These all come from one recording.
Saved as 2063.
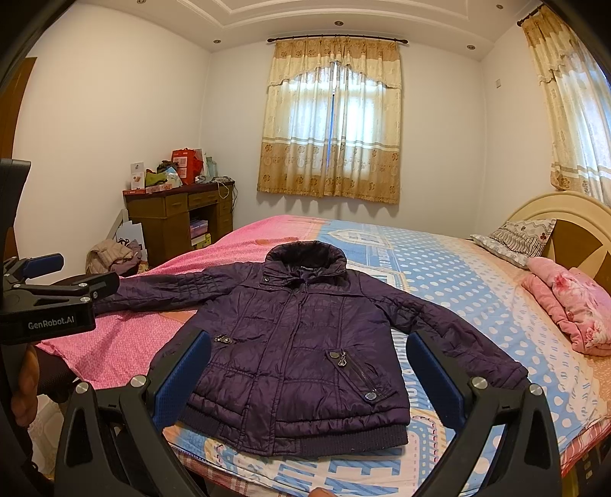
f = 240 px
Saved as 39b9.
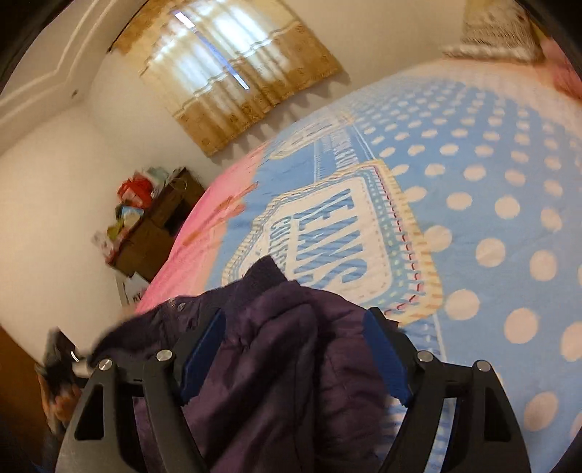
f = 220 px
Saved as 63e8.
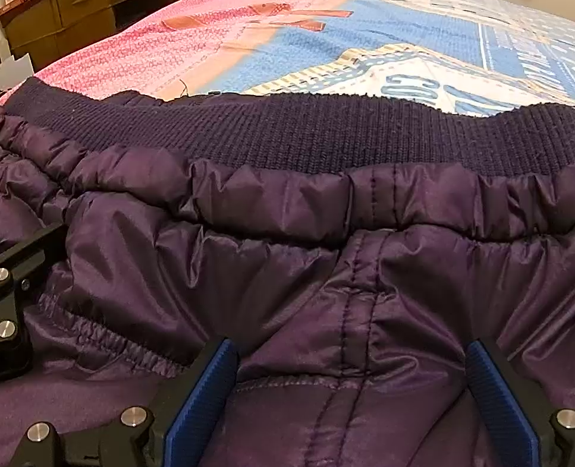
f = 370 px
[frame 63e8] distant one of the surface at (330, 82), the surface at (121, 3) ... The surface at (121, 3)
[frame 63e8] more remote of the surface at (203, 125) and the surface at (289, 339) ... The surface at (203, 125)
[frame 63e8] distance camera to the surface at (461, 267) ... 93 mm
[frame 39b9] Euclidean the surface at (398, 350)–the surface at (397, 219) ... 204 mm
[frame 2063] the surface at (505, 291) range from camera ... 660 mm
